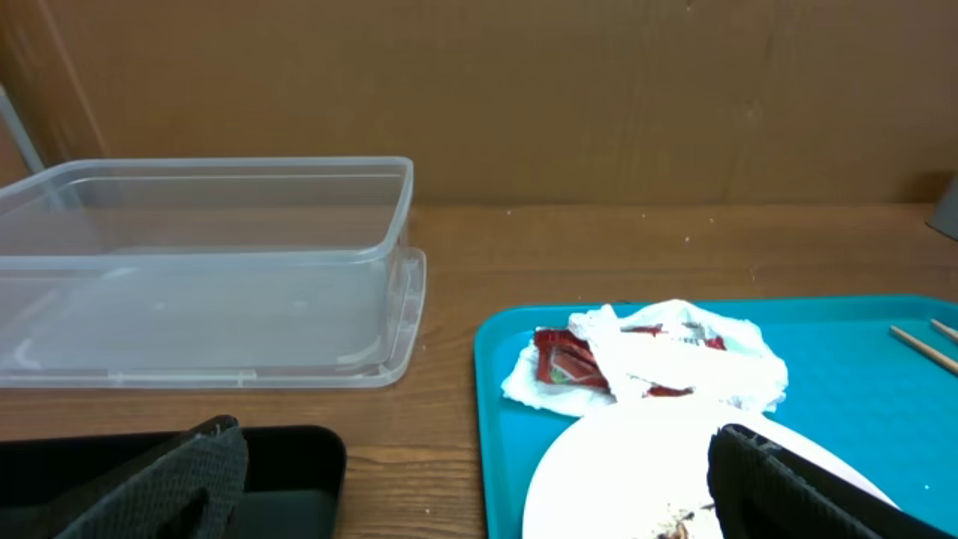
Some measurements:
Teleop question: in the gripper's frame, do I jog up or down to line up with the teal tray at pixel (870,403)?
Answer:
Down.
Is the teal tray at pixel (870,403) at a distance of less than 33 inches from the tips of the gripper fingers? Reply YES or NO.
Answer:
YES.
